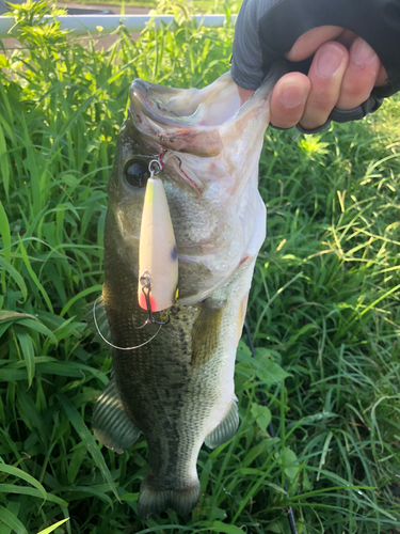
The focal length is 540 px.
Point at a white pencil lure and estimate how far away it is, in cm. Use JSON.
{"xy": [157, 250], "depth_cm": 28.6}
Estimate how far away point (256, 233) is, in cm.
34.3
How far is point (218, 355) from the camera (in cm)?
36.6
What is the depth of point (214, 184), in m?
0.322
